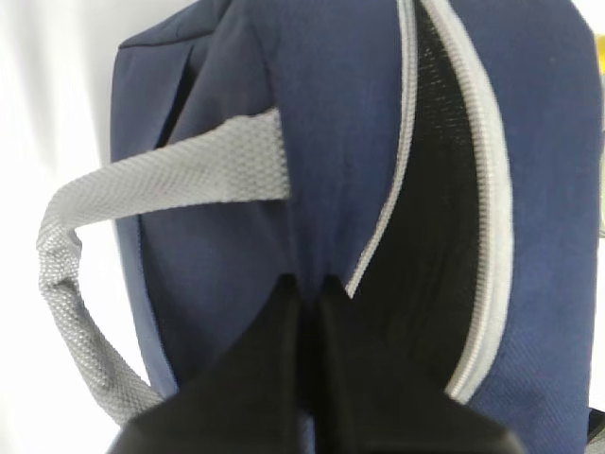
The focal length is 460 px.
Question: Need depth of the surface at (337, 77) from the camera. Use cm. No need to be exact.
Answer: 11 centimeters.

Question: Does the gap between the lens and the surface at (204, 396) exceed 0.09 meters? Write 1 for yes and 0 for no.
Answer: 0

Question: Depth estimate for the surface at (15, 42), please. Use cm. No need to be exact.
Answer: 25 centimeters.

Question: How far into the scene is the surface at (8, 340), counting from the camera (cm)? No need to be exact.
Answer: 28 centimeters.

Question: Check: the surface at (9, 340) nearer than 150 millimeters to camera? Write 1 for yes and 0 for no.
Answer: 0

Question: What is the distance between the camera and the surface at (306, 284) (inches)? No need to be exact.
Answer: 4 inches.

